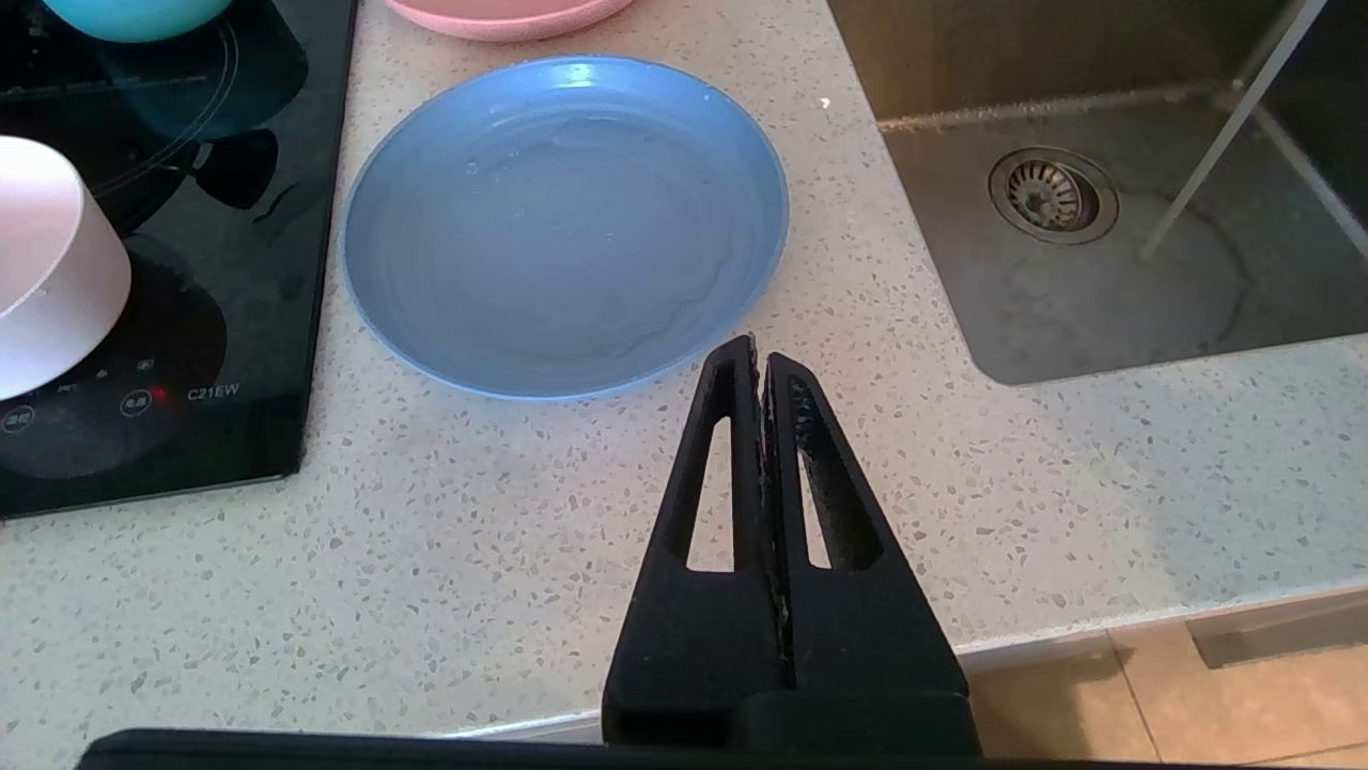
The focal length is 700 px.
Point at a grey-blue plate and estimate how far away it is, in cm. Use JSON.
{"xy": [563, 226], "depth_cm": 36.0}
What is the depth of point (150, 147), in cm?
39.3
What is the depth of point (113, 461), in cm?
29.9
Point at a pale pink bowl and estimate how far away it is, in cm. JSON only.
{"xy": [48, 279], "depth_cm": 29.0}
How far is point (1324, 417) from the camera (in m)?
0.299
